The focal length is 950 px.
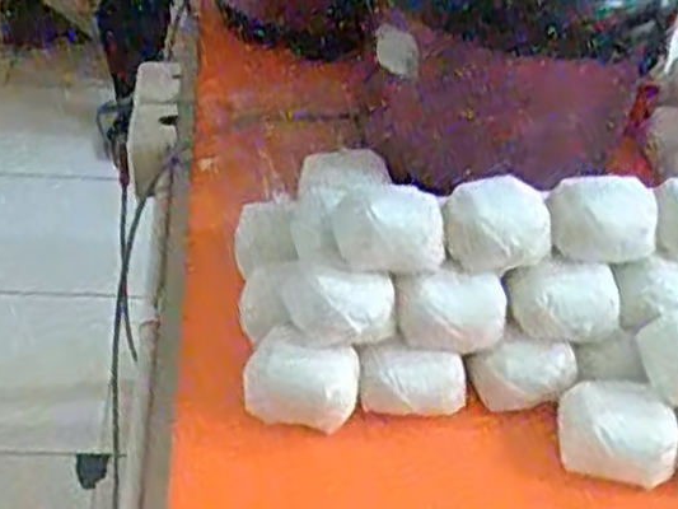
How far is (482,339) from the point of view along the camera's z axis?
75.6 centimetres

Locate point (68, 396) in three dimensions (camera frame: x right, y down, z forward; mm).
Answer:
(-194, 102, 675)

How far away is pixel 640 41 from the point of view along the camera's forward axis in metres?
0.91

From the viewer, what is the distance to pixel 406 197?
76.5cm

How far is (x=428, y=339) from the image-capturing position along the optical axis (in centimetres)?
74.7

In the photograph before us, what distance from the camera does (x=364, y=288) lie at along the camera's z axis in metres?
0.74

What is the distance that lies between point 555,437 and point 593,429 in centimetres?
3.3

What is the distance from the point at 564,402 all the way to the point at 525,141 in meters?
0.34

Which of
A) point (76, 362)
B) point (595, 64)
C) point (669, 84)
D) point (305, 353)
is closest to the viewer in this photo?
point (76, 362)

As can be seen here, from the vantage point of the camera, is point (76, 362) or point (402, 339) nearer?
point (76, 362)

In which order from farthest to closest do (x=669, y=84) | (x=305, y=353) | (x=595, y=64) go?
(x=669, y=84) → (x=595, y=64) → (x=305, y=353)

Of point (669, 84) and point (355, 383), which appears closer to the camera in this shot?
point (355, 383)

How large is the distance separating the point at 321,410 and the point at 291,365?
4.4 cm

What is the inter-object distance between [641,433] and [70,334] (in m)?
0.43

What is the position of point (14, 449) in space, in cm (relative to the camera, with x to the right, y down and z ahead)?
(-23.5, 14.1, 68.1)

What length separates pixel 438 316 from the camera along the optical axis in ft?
2.45

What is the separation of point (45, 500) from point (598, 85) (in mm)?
634

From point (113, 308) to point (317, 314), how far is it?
160 mm

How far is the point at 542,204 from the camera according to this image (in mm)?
751

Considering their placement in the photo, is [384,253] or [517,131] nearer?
[384,253]

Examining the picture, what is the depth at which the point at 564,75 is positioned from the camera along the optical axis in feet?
3.09

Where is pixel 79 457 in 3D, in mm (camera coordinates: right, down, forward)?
(-191, 149, 693)

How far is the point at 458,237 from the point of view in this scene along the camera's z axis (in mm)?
750
